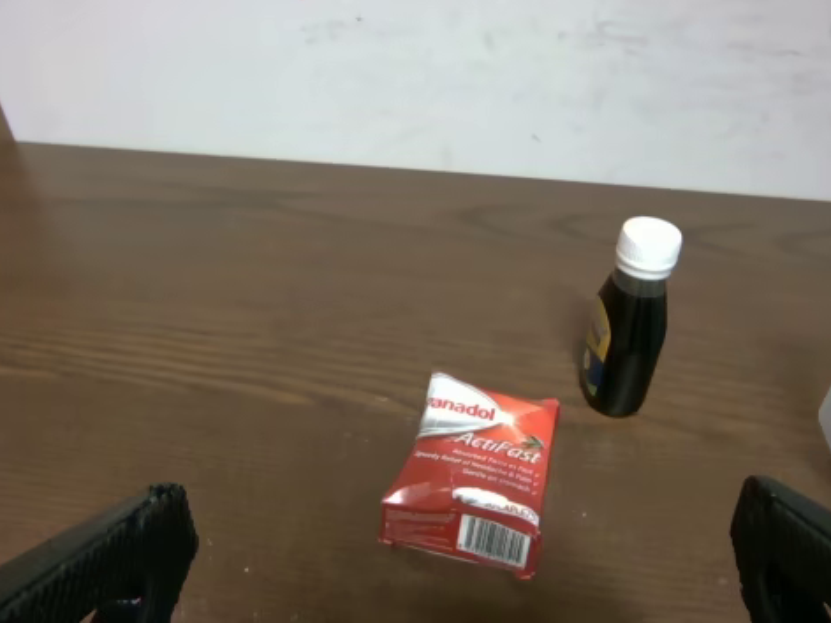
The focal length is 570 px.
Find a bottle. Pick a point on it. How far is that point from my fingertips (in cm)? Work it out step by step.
Where the fingertips would meet: pixel (443, 510), depth ≈ 9.5 cm
Bottle: pixel (631, 305), depth ≈ 28.5 cm
Forward = object depth − fingertip depth = 28.5 − 9.5 = 19.0 cm
Right of the fingertips ≈ 9.2 cm
Down from the fingertips ≈ -3.5 cm
Total distance = √(forward² + right² + down²) = √(19.0² + 9.2² + (-3.5)²) = 21.4 cm
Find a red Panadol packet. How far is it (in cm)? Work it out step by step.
Location: (463, 502)
Edges: (454, 556), (492, 394)
Span in the image = √((492 − 454)² + (556 − 394)²) = 166 px
Actual span ≈ 7.7 cm
Depth = focal length × actual span / span in the image = 570 × 7.7 / 166 = 26.4 cm
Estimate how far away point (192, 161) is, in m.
0.605
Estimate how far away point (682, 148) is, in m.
0.551
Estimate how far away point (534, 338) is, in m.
0.385
